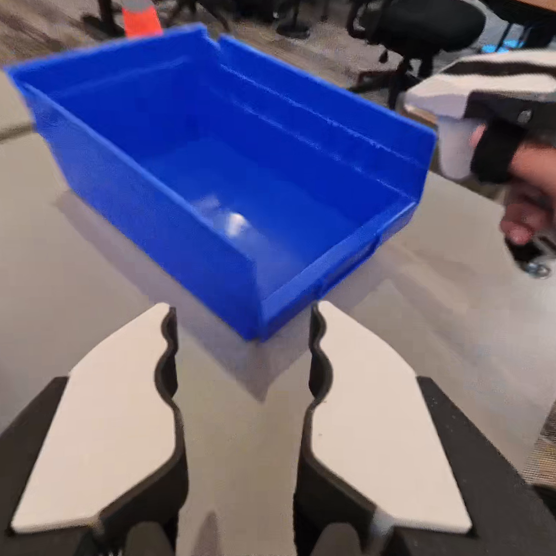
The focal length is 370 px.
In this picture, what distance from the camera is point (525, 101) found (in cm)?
22.2

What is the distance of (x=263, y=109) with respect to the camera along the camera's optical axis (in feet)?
1.360

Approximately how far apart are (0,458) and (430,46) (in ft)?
7.291

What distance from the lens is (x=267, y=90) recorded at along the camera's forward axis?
0.400 m

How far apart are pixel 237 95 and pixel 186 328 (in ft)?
0.908

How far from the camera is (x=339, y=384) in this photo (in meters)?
0.088

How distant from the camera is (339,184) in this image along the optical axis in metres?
0.392

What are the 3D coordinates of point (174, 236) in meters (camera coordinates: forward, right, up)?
(0.258, -0.073, 0.027)

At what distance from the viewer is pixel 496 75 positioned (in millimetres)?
285

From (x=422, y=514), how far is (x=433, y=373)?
250 millimetres

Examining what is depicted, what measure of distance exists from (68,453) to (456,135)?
28.7 cm

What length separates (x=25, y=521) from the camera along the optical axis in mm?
52

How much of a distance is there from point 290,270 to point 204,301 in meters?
0.087

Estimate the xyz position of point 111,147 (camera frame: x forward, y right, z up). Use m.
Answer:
(0.250, -0.111, 0.083)

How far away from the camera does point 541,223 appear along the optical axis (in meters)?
0.263

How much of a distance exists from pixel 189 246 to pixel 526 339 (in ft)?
0.942

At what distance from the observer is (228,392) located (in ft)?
0.825

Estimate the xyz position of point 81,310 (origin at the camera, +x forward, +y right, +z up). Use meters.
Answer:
(0.281, -0.158, -0.027)
